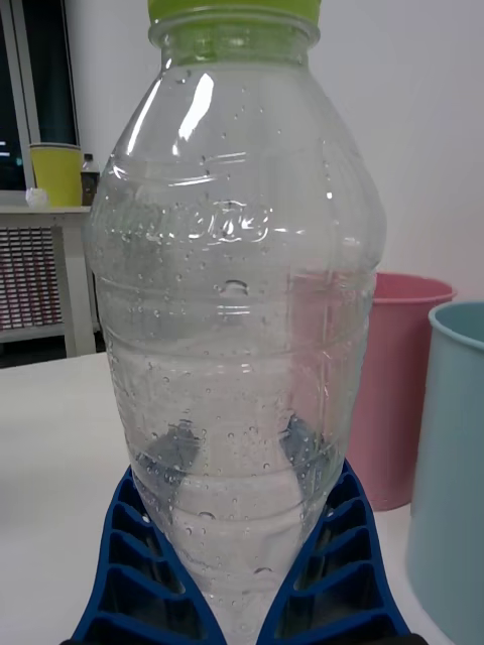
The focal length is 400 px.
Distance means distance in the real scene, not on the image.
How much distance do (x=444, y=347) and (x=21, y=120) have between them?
3.737m

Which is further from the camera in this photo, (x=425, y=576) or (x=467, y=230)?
(x=467, y=230)

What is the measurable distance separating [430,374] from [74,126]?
3717mm

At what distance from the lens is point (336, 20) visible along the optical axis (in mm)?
586

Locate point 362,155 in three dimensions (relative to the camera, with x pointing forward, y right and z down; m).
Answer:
(0.577, 0.182, -0.249)

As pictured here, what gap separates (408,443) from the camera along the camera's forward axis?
0.383 metres

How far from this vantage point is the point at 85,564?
0.341 m

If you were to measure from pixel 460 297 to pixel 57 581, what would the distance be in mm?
506

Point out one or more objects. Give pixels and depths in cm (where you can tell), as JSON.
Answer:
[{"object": "bottle", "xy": [237, 303]}, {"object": "pink bin", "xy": [403, 383], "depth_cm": 35.9}]

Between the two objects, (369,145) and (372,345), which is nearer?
(372,345)

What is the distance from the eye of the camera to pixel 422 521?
29.6 centimetres

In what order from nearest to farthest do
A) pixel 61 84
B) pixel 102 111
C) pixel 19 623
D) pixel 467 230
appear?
1. pixel 19 623
2. pixel 467 230
3. pixel 102 111
4. pixel 61 84

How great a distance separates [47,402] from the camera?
2.088ft

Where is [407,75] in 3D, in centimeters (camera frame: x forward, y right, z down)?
(49.2, 21.4, -31.5)

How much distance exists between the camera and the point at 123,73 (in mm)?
1701

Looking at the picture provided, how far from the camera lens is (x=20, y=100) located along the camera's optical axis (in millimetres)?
3030

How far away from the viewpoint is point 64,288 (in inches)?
89.76

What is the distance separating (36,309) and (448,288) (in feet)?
11.175
